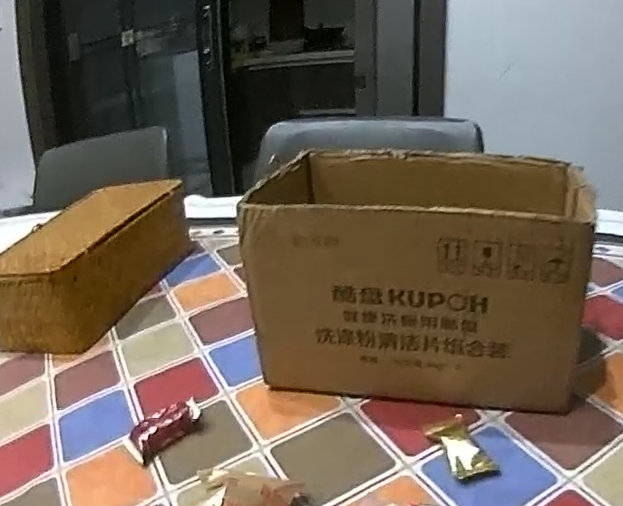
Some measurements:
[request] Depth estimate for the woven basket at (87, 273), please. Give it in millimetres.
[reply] 543 millimetres
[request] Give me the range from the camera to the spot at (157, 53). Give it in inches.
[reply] 73.2 inches
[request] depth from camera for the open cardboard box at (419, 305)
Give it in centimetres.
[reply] 35.7 centimetres
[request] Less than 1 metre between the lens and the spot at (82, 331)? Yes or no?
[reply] Yes
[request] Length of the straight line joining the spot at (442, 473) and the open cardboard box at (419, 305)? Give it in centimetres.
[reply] 11.0 centimetres
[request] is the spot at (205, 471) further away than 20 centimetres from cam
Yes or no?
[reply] Yes
